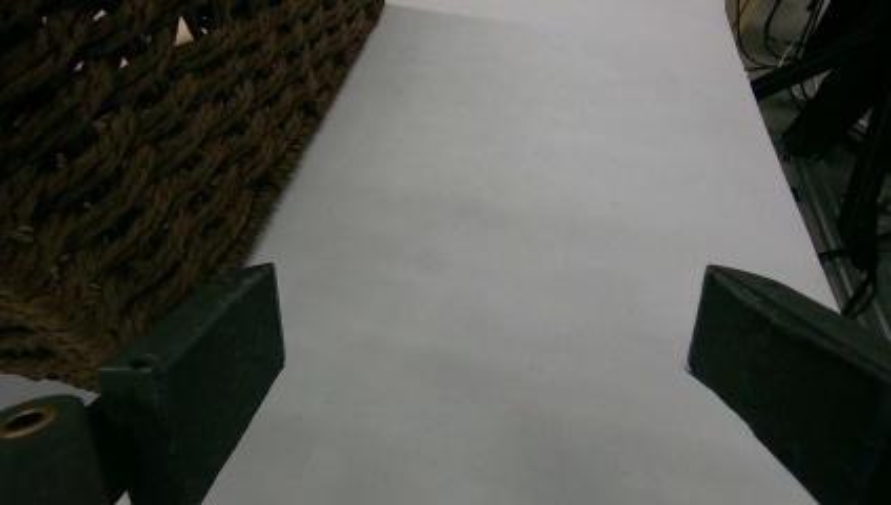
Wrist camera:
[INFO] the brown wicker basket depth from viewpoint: 11.3 centimetres.
